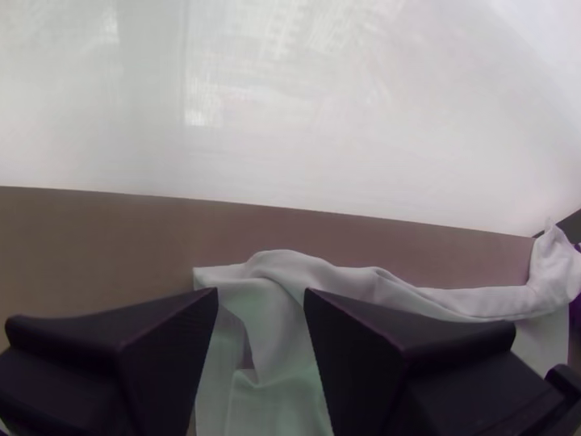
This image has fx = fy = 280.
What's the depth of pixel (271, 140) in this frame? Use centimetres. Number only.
38.7
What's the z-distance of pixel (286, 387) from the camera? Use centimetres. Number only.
13.7
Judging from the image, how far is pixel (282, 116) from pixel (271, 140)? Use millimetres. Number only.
43
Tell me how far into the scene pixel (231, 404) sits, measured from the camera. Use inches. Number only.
5.0
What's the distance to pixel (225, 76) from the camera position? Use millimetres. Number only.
295
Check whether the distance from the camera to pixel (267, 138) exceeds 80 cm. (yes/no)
no
